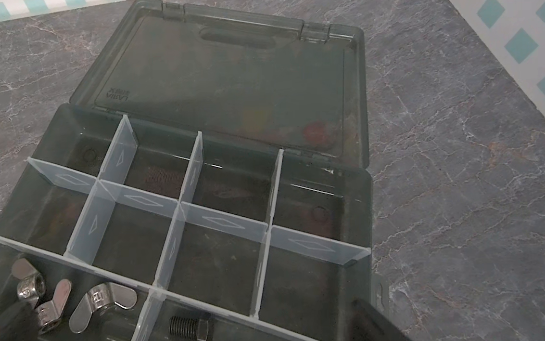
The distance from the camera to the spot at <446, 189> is 14.3 in.
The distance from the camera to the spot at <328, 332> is 11.3 in.
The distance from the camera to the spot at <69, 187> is 11.5 in.
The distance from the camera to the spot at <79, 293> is 10.3 in.
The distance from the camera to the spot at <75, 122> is 11.9 in.
